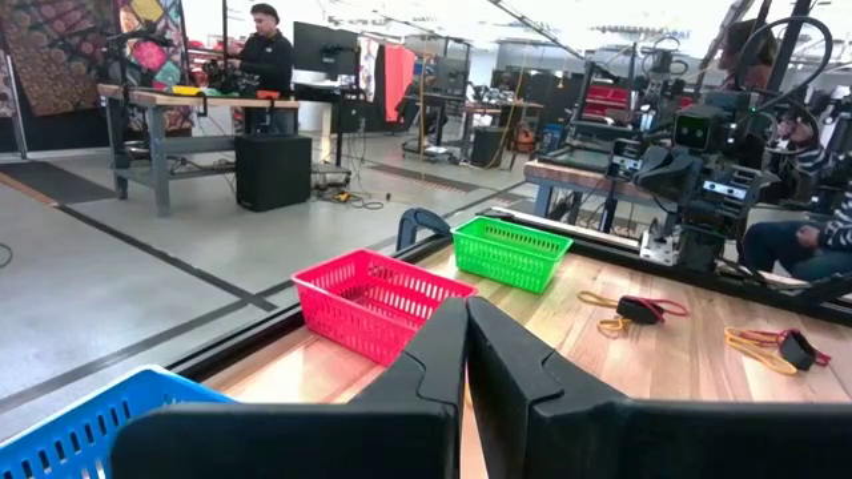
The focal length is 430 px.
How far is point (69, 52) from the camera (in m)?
3.87
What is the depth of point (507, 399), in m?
0.07
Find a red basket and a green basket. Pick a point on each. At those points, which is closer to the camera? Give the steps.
Red basket: pixel (392, 290), depth ~ 47.7 cm
Green basket: pixel (510, 253), depth ~ 56.9 cm
Depths: 47.7 < 56.9
Closer: red basket
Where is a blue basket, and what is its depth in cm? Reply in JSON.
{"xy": [60, 450], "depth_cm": 22.5}
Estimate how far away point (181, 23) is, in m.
3.50
